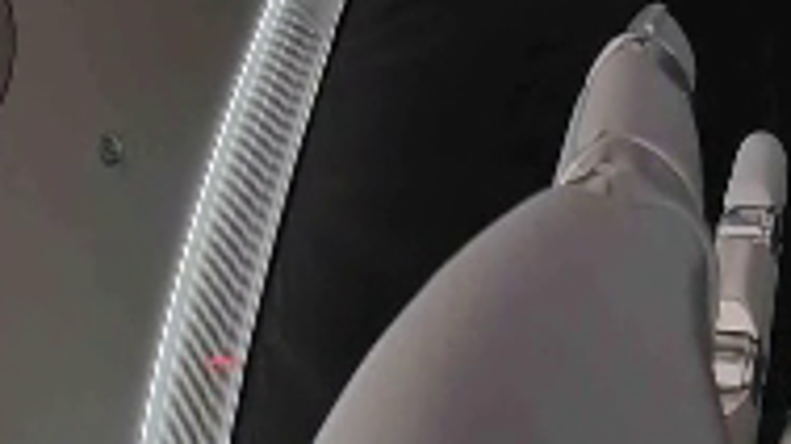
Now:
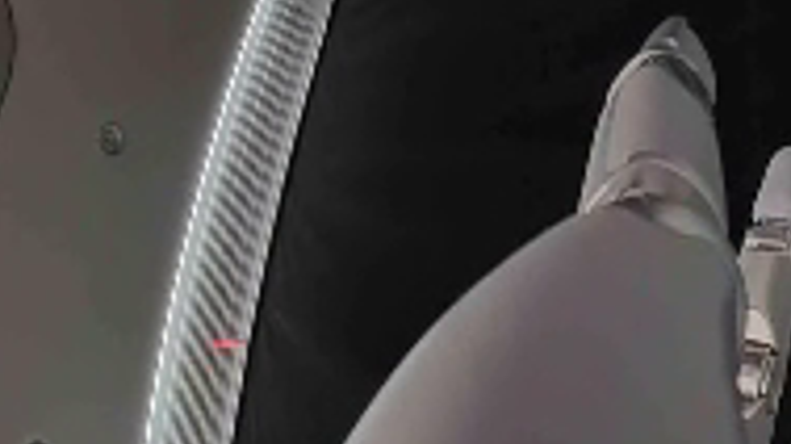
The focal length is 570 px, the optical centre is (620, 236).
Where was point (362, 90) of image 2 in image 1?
[366, 109]
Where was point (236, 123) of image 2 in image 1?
[237, 140]
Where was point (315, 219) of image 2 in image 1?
[316, 239]
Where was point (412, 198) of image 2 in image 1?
[415, 222]
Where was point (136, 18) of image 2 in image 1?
[138, 27]
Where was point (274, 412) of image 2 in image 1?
[269, 434]
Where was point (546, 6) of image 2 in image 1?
[556, 29]
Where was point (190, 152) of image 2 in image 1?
[190, 166]
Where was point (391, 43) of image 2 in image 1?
[397, 63]
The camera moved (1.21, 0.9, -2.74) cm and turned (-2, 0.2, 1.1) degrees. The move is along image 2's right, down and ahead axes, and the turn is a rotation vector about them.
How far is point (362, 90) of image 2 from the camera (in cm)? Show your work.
In image 1: (366, 109)
Lens distortion: too large to triangulate
Depth by eye: about 135.4 cm
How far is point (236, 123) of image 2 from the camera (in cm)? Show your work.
In image 1: (237, 140)
Lens distortion: too large to triangulate
Depth by eye: about 137.6 cm
